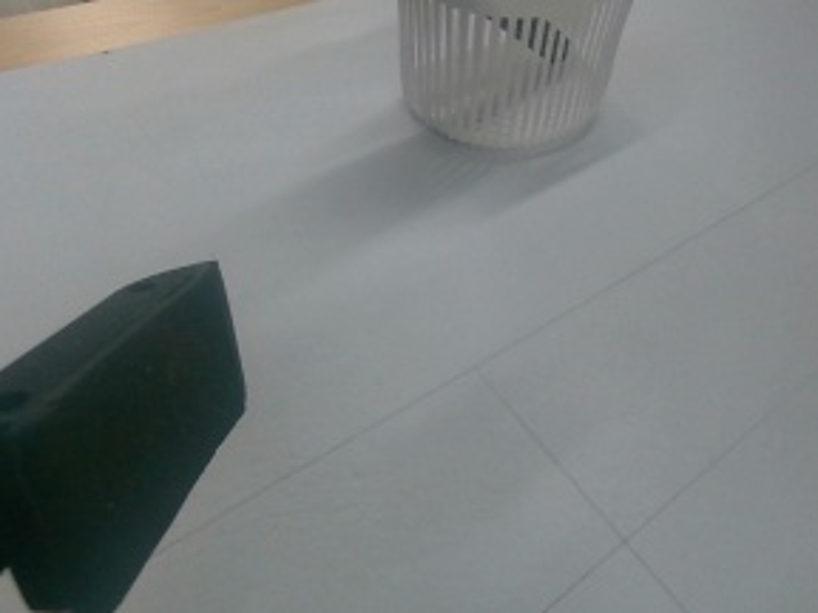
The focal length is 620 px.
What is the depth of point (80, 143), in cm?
31.3
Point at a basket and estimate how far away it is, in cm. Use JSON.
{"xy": [515, 66], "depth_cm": 30.1}
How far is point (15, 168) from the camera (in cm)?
29.7
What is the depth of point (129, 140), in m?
0.319
